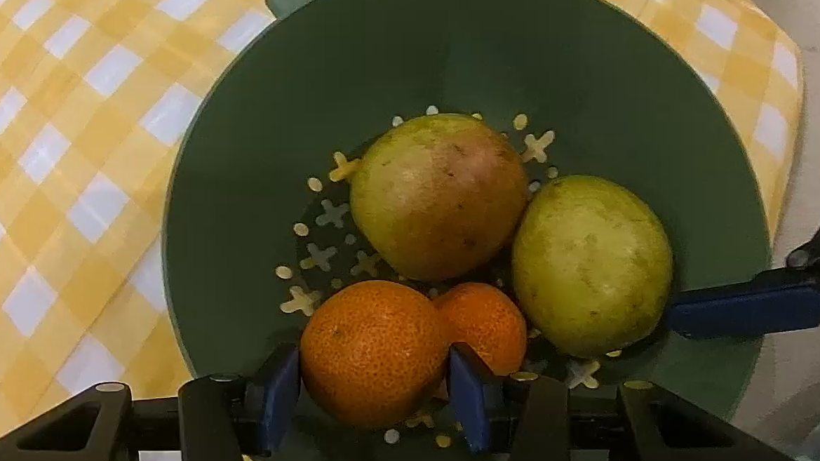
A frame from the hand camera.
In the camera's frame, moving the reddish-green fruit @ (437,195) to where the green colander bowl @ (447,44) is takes 0.9 centimeters right, 6.5 centimeters up and 2.9 centimeters forward.
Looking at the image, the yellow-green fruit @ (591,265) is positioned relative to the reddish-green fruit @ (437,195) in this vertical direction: down.
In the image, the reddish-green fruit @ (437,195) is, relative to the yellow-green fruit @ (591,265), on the left.
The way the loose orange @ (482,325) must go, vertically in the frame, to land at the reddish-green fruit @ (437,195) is up.
